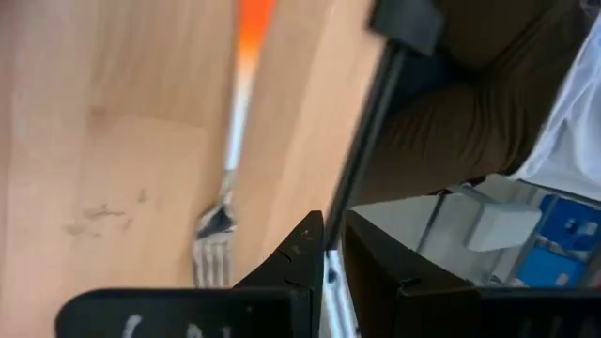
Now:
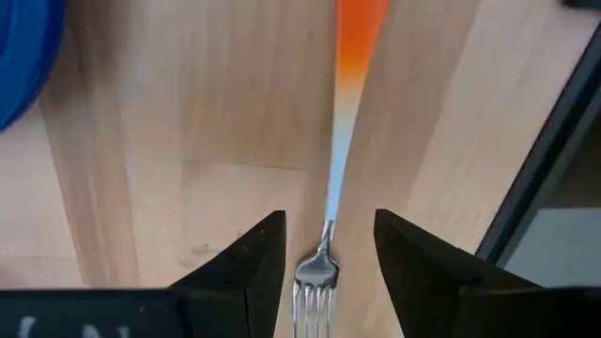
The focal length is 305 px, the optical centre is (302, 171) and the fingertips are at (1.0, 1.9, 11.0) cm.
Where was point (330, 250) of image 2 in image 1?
[230, 204]
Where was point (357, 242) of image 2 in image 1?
[250, 194]
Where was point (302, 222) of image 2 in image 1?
[203, 178]
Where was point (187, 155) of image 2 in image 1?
[94, 104]
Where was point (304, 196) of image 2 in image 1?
[206, 152]
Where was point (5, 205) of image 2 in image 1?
out of view
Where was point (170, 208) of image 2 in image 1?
[65, 163]
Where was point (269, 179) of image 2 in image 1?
[174, 134]
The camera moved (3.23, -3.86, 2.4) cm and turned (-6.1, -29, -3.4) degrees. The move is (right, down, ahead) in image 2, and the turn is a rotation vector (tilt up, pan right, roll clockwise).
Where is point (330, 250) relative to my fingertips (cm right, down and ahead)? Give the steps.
Same point in image 1: (230, 204)
Lens distortion: small
Corrected for the turn = (230, 204) rotated by (6.1, 29, 3.4) degrees = (387, 171)
Parallax in y = 171 - 250 = -79 px
Pixels from centre = 171 - 171 = 0 px
Depth = (focal length * move down - pixels from centre * move ahead) / parallax = (305 * (-3.86) - 0 * 2.4) / (-79) = (-1177.3 - 0) / (-79) = -1177.3 / (-79) = 14.9 cm
Right of the camera = (x - centre x) * depth / focal length = (330 - 302) * 14.9 / 305 = 1.4 cm
Down from the camera = (y - centre y) * depth / focal length = (250 - 171) * 14.9 / 305 = 3.9 cm
Offset = (right, down, depth) - fingertips = (1.4, 3.9, 14.9) - (1.0, 1.9, 11.0) = (0.4, 2.0, 3.9) cm
Would the fingertips close on that exact spot? no
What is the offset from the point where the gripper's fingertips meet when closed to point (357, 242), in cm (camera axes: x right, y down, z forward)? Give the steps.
Same point in image 1: (250, 194)
Lens distortion: small
Corrected for the turn = (250, 194) rotated by (6.1, 29, 3.4) degrees = (409, 163)
Parallax in y = 163 - 242 = -79 px
Pixels from centre = 163 - 171 = -8 px
Depth = (focal length * move down - pixels from centre * move ahead) / parallax = (305 * (-3.86) - (-8) * 2.4) / (-79) = (-1177.3 - (-19.2)) / (-79) = -1158.1 / (-79) = 14.7 cm
Right of the camera = (x - centre x) * depth / focal length = (357 - 302) * 14.7 / 305 = 2.7 cm
Down from the camera = (y - centre y) * depth / focal length = (242 - 171) * 14.7 / 305 = 3.4 cm
Offset = (right, down, depth) - fingertips = (2.7, 3.4, 14.7) - (1.0, 1.9, 11.0) = (1.7, 1.5, 3.7) cm
Would the fingertips close on that exact spot? no
